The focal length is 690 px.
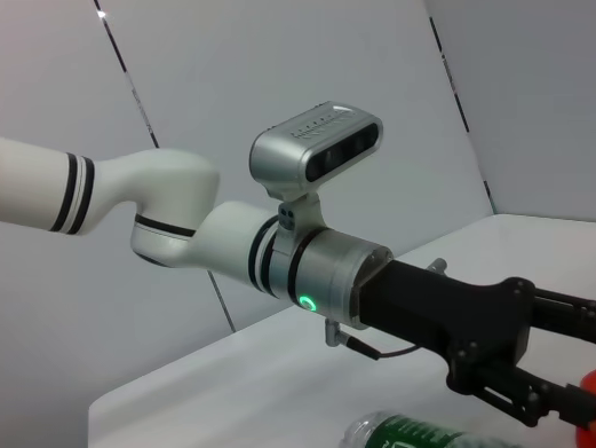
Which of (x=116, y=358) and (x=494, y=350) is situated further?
(x=116, y=358)

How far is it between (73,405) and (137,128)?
1.148 feet

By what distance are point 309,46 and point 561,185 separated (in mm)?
358

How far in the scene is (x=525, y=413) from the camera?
0.369 meters

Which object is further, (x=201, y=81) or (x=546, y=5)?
(x=201, y=81)

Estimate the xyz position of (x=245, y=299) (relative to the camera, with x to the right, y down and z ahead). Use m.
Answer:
(-0.069, 0.100, 0.916)

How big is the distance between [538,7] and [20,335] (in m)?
0.699

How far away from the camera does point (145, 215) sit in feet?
1.831

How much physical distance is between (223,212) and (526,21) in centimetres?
44.0

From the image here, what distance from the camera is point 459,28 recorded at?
2.906ft

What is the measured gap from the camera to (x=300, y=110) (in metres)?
0.904

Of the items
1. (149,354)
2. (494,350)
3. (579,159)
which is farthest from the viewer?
(149,354)

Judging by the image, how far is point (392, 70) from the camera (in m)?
0.932

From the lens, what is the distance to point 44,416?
0.861 metres

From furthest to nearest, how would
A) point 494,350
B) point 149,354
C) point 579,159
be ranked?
point 149,354 → point 579,159 → point 494,350

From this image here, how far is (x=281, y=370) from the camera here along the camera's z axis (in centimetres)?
71.5

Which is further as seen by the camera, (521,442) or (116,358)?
(116,358)

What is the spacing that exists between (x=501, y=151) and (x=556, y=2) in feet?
0.804

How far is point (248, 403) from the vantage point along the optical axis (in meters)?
0.665

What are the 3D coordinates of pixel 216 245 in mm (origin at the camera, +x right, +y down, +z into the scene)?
(-61, 16, 522)

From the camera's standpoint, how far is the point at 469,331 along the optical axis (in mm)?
397

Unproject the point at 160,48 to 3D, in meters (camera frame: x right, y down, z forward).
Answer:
(-0.168, -0.215, 0.850)

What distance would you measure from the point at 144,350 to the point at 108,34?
391 millimetres
